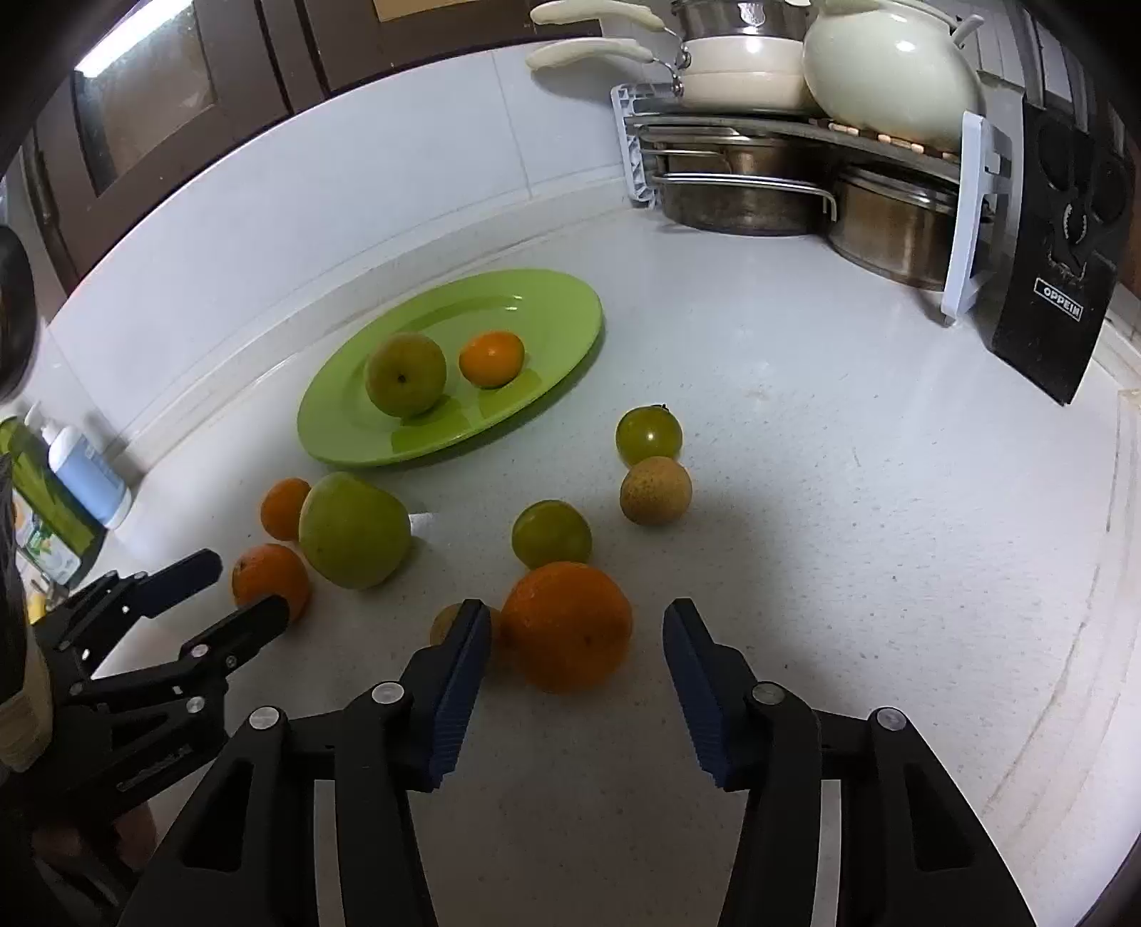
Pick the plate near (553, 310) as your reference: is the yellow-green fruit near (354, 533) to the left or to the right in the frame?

left

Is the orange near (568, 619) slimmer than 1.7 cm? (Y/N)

N

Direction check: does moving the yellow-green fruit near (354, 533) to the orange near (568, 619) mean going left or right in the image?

right

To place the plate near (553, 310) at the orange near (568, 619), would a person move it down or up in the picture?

down

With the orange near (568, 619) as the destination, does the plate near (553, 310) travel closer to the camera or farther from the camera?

closer

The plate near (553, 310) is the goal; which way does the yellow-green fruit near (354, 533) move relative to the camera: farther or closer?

farther

